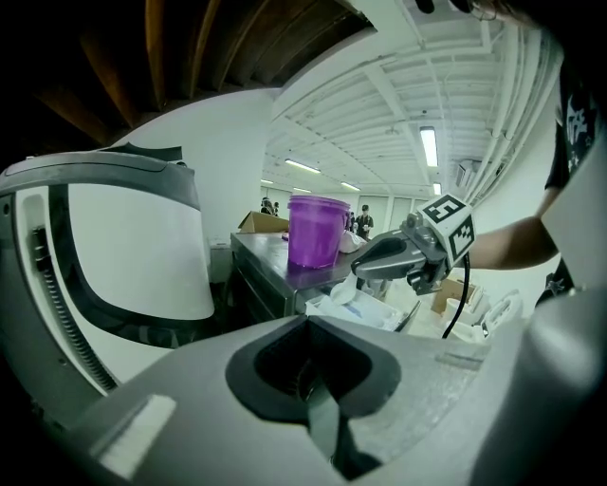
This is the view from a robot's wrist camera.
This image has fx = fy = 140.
How far does pixel (290,244) sit from pixel (344,186)? In metres, please. Format: JSON
Answer:
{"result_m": 5.30}
From the viewpoint of this shot, is pixel (366,154) under 6 m away? Format: JSON
Answer:
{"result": true}
Please estimate how far pixel (356,298) lies from pixel (366,154). In metres, please. Format: JSON
Answer:
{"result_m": 3.70}
Check which of pixel (342,168) and pixel (344,186) is farther from the camera. Format: JSON
Answer:
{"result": "pixel (344,186)"}
is pixel (354,197) more distant from the lens than pixel (337,238)
Format: JSON
Answer:
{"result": true}
Where along the depth axis is pixel (290,244), counting from the camera? In metres, please. Format: JSON
Answer:
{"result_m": 0.37}
Report the depth value at pixel (356,298). In metres, please. Format: JSON
Answer:
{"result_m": 0.32}
